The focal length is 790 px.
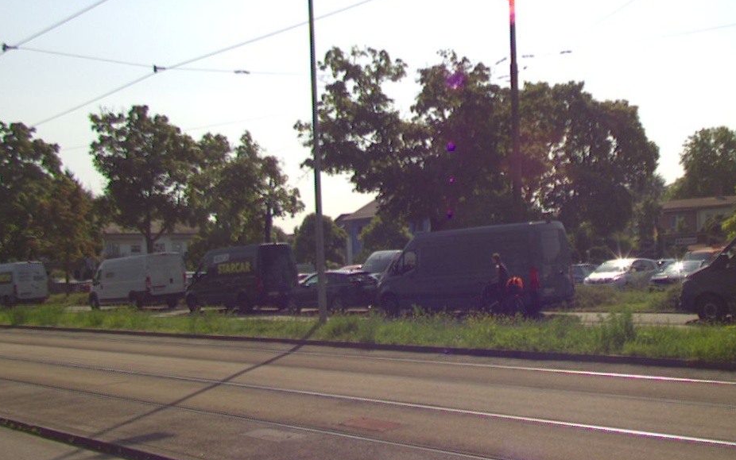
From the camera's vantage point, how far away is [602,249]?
62.1m

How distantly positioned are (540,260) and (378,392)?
519 inches

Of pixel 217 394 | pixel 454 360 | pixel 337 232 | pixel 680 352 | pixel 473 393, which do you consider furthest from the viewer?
pixel 337 232

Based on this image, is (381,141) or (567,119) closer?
(381,141)

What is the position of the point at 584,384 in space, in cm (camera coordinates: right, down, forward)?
(252, 175, 895)

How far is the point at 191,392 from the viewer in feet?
32.7

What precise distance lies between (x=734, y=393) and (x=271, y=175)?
27500 mm

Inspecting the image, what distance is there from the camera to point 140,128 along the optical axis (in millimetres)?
42624

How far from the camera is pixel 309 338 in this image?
624 inches

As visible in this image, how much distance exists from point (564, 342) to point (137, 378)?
625 cm

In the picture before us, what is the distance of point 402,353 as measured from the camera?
43.6 feet

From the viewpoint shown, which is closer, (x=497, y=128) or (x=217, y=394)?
(x=217, y=394)

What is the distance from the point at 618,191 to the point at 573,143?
417 cm

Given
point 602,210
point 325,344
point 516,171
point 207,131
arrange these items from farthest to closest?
point 602,210
point 207,131
point 516,171
point 325,344

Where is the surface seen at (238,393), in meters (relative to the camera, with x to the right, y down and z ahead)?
(-1.52, 1.90, 9.52)

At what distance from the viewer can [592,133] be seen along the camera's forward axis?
161ft

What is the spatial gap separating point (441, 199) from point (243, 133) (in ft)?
38.2

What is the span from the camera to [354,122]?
30.3 m

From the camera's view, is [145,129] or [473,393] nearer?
[473,393]

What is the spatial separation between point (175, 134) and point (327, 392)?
1275 inches

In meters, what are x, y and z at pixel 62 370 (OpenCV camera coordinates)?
(-4.86, 2.20, 13.10)

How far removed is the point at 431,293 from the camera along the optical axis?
2404 cm

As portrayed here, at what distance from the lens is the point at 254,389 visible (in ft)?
32.1
